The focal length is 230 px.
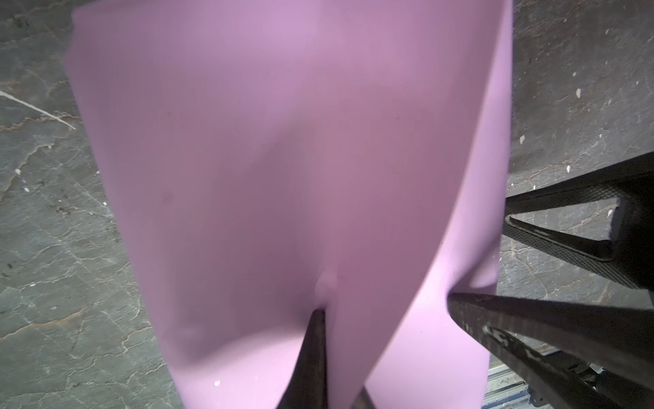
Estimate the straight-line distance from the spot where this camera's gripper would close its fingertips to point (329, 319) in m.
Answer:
0.007

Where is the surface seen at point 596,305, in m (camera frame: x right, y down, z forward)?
(0.084, 0.033, 0.071)

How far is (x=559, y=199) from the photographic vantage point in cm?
12.4

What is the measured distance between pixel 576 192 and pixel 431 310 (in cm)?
9.7

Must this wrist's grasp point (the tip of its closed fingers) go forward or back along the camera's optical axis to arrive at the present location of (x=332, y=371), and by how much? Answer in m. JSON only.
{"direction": "back", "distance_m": 0.026}

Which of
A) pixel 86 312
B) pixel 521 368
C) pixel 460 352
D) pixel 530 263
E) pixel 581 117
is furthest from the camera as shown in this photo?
pixel 530 263

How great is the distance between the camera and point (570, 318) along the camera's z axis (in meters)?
0.07

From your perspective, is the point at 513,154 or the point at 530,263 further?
the point at 530,263

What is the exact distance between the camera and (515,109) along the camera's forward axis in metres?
0.17

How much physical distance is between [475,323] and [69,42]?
0.22m

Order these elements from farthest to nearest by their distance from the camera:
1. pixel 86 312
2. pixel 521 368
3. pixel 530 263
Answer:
pixel 530 263 → pixel 86 312 → pixel 521 368

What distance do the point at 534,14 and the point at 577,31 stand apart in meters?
0.04

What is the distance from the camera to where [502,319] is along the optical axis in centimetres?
8.6

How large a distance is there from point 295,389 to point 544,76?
231mm

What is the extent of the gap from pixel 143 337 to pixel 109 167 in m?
0.12

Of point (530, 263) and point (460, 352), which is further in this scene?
point (530, 263)

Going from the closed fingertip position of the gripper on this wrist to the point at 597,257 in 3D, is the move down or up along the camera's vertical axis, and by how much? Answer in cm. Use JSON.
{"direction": "up", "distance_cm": 1.9}

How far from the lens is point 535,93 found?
16.5cm

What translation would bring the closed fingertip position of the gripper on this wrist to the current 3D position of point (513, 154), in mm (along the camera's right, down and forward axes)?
(146, -79, 84)

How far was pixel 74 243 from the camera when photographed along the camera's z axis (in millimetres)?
141

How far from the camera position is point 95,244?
0.470 ft

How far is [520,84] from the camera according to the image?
16.1 cm

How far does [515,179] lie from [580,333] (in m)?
0.15

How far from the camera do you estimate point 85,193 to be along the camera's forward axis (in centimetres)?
13.4

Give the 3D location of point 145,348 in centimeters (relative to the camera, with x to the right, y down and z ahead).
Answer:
(-13.7, 11.0, 17.3)

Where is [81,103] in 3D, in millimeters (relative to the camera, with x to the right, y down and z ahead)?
(-128, -44, 119)

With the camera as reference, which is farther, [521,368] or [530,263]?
[530,263]
